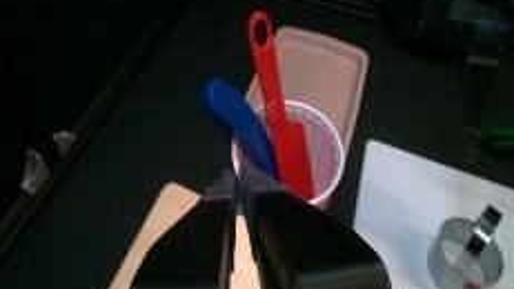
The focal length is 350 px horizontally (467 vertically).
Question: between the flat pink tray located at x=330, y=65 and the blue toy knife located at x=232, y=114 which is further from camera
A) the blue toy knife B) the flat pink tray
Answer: B

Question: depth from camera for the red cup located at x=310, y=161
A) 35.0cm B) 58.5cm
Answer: A

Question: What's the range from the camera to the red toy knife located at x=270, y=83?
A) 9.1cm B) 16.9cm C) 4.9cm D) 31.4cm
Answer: D

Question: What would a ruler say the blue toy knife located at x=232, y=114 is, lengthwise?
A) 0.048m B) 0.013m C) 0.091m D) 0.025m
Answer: C

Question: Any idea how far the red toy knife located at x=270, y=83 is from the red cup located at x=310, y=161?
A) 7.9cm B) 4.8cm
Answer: A

